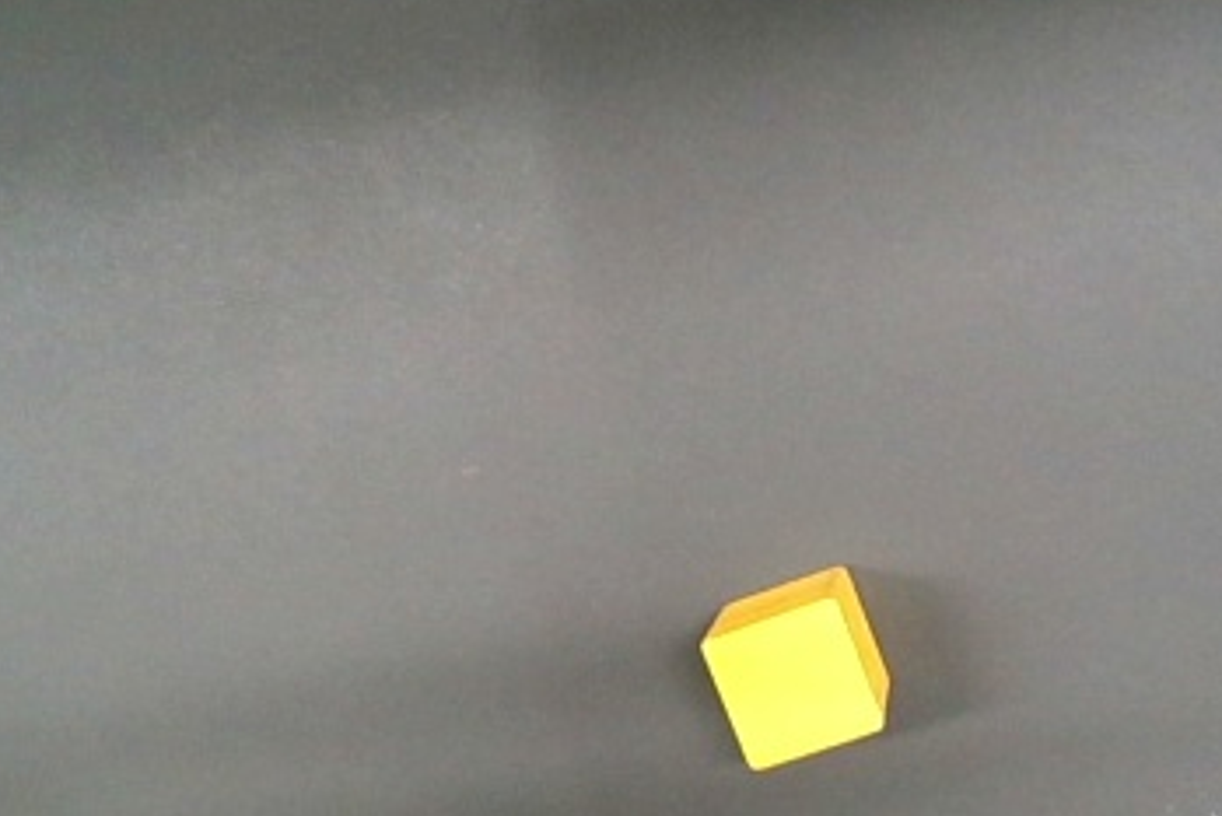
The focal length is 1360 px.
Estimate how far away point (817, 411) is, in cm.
50.3
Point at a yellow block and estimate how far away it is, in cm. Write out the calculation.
Pixel: (793, 653)
Endpoints: (720, 695), (873, 644)
Size in the image = sqrt((873 - 720)^2 + (695 - 644)^2) = 161 px
Actual size ≈ 5.6 cm
Depth = focal length * actual size / size in the image = 1360 * 5.6 / 161 = 47.3 cm
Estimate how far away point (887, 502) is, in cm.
50.4
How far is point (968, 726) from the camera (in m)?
0.512
